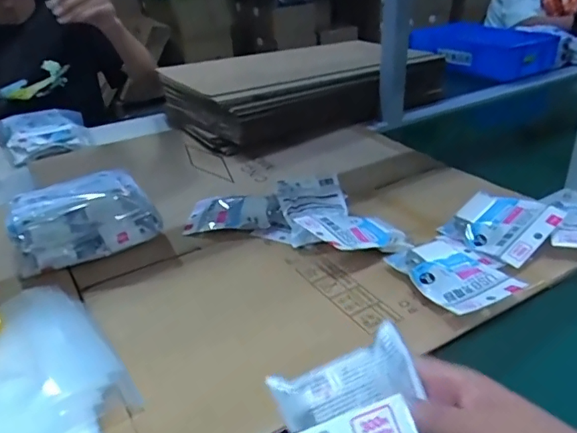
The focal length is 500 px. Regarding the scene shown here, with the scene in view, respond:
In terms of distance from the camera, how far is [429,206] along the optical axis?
1.014 m

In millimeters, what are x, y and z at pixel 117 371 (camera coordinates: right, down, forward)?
(-160, 144, 470)

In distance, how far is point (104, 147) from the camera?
1061mm

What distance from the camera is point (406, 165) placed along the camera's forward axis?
0.998 m

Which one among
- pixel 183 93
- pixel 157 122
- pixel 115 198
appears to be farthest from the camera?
pixel 157 122

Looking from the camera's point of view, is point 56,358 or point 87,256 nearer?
point 56,358

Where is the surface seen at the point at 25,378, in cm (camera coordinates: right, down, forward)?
(-23.6, 14.5, 45.3)

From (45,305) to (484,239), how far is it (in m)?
0.537

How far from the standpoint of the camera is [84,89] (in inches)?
53.28

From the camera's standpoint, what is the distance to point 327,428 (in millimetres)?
258

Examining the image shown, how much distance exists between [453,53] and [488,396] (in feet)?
4.823

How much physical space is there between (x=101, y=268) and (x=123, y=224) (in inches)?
2.58

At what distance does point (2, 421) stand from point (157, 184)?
1.799ft

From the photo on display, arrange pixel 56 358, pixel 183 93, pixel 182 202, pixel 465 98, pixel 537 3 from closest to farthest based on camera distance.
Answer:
1. pixel 56 358
2. pixel 182 202
3. pixel 183 93
4. pixel 465 98
5. pixel 537 3

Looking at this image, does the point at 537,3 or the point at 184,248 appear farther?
the point at 537,3

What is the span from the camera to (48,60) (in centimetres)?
127.0

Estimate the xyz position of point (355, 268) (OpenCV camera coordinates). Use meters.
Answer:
(0.084, 0.065, 0.632)

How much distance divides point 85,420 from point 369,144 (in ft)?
2.522

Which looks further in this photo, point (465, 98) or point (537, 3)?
point (537, 3)

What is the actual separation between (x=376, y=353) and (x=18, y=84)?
1.249 meters

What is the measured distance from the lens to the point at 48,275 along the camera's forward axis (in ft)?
2.141

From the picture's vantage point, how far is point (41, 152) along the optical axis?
3.343 feet

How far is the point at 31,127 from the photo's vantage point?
100.7 cm
